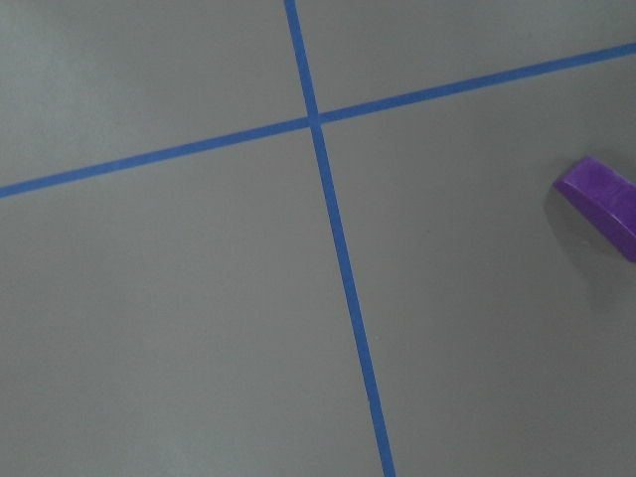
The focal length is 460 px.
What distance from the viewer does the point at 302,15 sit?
1.395 feet

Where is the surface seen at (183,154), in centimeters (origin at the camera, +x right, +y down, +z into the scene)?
(-12.4, -8.0, 42.5)

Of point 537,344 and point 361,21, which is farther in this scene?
point 361,21

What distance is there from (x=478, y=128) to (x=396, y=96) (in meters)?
0.078

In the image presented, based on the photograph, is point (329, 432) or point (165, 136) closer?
point (329, 432)

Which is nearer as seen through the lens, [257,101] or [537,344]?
[537,344]

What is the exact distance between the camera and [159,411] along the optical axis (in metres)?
0.411

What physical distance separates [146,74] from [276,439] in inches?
13.90

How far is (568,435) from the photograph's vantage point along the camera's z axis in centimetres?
38.6

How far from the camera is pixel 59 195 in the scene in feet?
1.411

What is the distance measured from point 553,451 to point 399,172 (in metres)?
0.269

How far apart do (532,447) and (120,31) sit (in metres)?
0.525

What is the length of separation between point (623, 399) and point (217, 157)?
1.337 ft

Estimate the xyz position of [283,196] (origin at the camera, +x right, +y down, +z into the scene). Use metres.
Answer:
(-0.031, -0.040, 0.416)

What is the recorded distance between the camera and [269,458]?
1.318 feet

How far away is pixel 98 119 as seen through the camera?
1.419 feet

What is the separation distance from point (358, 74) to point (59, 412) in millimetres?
409

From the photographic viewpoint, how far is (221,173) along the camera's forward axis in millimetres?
421

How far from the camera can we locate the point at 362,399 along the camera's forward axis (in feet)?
1.311

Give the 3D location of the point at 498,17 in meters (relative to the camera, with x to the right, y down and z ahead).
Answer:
(0.161, -0.201, 0.414)

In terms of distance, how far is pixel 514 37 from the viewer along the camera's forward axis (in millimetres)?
412
